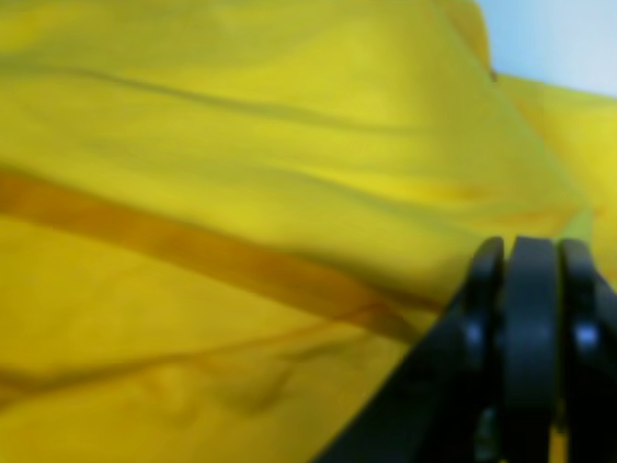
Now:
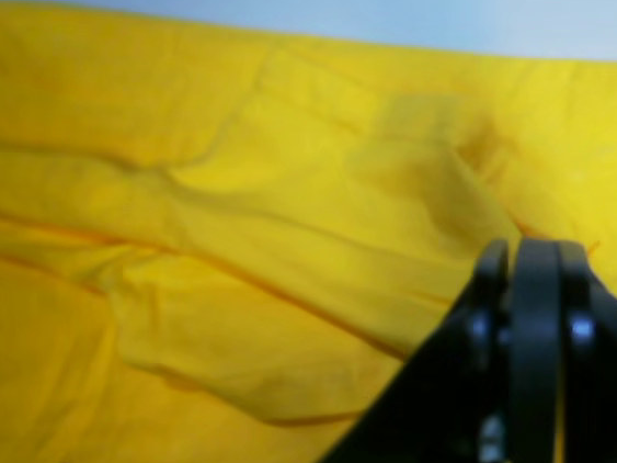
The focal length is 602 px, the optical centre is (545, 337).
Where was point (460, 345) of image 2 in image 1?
on the gripper
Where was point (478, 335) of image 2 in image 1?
on the gripper
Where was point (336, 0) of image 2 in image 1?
out of view
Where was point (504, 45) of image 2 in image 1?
out of view
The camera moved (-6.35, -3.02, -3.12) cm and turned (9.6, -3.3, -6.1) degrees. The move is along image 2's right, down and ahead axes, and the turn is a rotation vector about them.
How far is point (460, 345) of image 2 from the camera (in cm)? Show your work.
Match in image 1: it moves with the camera, so can't triangulate
Estimated depth ≈ 9.0 cm
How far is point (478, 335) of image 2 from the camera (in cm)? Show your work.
Match in image 1: it moves with the camera, so can't triangulate
Estimated depth ≈ 9.2 cm
